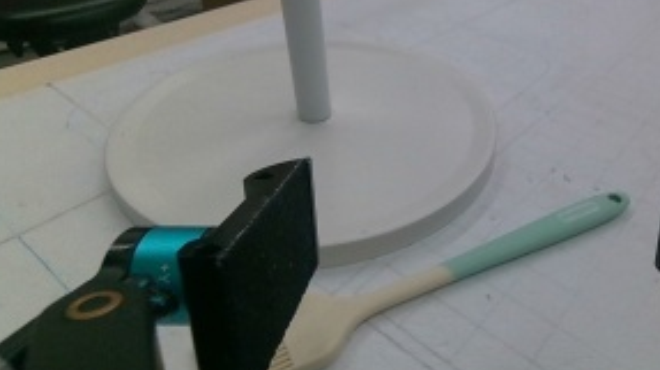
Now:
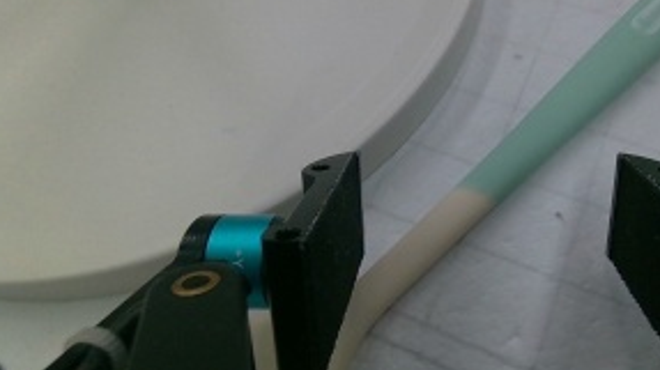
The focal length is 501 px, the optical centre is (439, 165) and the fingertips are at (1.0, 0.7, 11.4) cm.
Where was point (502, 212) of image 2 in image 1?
[457, 285]
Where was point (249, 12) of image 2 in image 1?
[356, 158]
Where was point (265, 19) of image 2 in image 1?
[363, 163]
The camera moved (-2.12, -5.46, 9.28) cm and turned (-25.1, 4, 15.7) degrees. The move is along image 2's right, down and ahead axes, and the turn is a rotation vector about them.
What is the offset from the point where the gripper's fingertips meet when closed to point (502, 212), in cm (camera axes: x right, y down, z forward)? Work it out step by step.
In image 1: (457, 285)
Lens distortion: small
Corrected for the turn = (457, 285) rotated by (25.1, -4, -15.7) degrees = (423, 60)
Shift in y = 60 - 212 = -152 px
Pixels from centre = 60 - 165 = -105 px
Depth = (focal length * move down - pixels from centre * move ahead) / shift = (501 * (-5.46) - (-105) * 9.28) / (-152) = (-2735.46 - (-974.4)) / (-152) = -1761.06 / (-152) = 11.6 cm
Right of the camera = (x - centre x) * depth / focal length = (502 - 439) * 11.6 / 501 = 1.5 cm
Down from the camera = (y - centre y) * depth / focal length = (212 - 165) * 11.6 / 501 = 1.1 cm
Offset = (right, down, depth) - fingertips = (1.5, 1.1, 11.6) - (1.0, 0.7, 11.4) = (0.5, 0.4, 0.2) cm
Is that point where the fingertips would close? yes
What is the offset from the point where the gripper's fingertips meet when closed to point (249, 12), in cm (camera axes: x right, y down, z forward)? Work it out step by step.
In image 1: (356, 158)
Lens distortion: small
Corrected for the turn = (356, 158) rotated by (25.1, -4, -15.7) degrees = (278, -45)
Shift in y = -45 - 12 = -57 px
Pixels from centre = -45 - 165 = -210 px
Depth = (focal length * move down - pixels from centre * move ahead) / shift = (501 * (-5.46) - (-210) * 9.28) / (-57) = (-2735.46 - (-1948.8)) / (-57) = -786.66 / (-57) = 13.8 cm
Right of the camera = (x - centre x) * depth / focal length = (249 - 439) * 13.8 / 501 = -5.2 cm
Down from the camera = (y - centre y) * depth / focal length = (12 - 165) * 13.8 / 501 = -4.2 cm
Offset = (right, down, depth) - fingertips = (-5.2, -4.2, 13.8) - (1.0, 0.7, 11.4) = (-6.2, -4.9, 2.4) cm
Is that point where the fingertips would close? no
